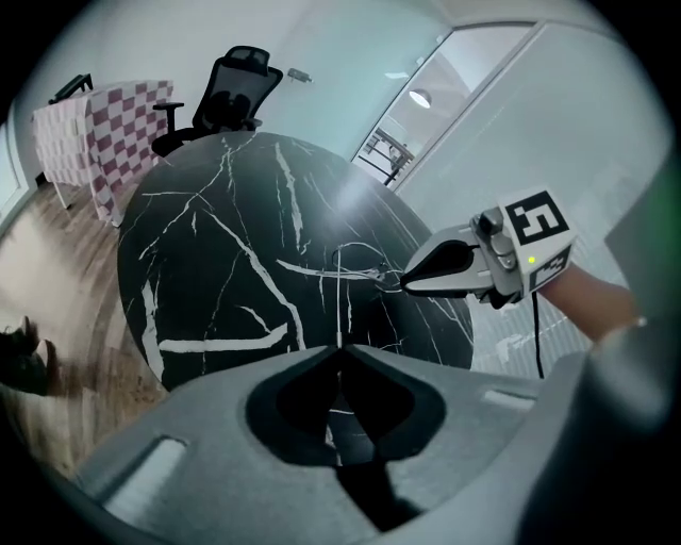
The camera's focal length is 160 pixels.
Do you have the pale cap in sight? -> no
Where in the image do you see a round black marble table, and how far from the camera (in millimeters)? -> (192, 246), 128 millimeters
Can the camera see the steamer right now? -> no
